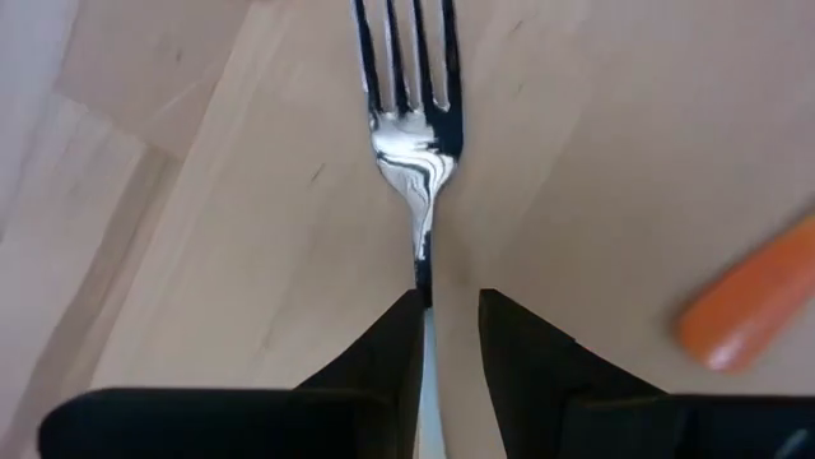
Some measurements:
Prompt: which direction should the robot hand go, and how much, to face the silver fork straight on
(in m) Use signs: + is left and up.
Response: 0.008, 0.042

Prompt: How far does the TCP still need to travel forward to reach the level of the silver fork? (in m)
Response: 0.021

